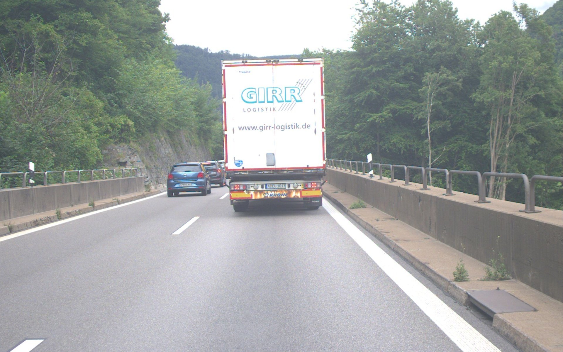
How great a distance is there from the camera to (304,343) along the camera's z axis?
8.22 m

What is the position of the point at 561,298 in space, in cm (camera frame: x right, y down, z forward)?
(259, 115, 921)

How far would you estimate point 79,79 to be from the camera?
52.5 m

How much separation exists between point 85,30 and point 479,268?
144 feet

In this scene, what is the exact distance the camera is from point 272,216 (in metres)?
25.0

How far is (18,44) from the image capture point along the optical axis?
51904 mm

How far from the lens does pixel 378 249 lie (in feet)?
53.0

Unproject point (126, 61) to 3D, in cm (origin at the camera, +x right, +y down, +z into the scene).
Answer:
(-907, -652, 5950)

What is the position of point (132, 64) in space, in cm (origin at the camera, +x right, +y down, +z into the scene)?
(-832, -606, 5687)

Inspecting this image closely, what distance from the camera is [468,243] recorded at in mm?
13884

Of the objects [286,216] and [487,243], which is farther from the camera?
[286,216]

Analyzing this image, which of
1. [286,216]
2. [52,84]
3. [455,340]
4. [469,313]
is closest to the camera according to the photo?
[455,340]

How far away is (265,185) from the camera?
24730 millimetres

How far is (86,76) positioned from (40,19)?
3980 millimetres

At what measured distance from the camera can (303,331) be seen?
8890 millimetres

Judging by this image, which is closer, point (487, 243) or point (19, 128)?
point (487, 243)

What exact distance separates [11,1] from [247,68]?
31.7 m

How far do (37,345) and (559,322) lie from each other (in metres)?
4.28

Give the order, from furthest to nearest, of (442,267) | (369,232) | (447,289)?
(369,232), (442,267), (447,289)

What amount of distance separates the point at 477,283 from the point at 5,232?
12293 mm

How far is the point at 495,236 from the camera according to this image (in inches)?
474

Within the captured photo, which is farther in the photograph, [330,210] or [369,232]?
[330,210]

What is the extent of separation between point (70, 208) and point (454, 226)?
562 inches
